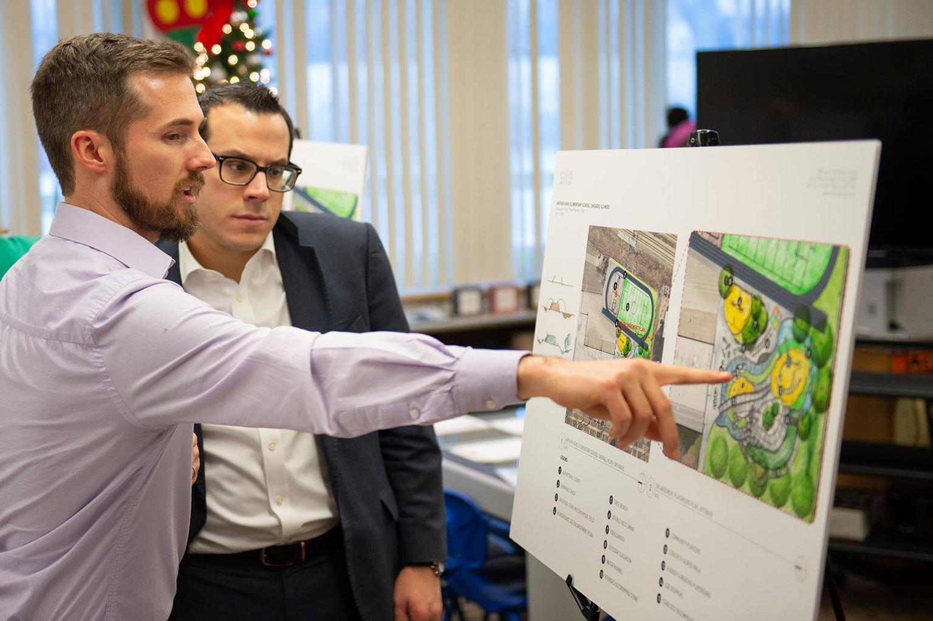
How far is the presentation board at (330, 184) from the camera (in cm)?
277.7
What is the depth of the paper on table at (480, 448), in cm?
297.7
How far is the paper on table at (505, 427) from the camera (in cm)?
344.7
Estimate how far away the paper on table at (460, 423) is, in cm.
344.5
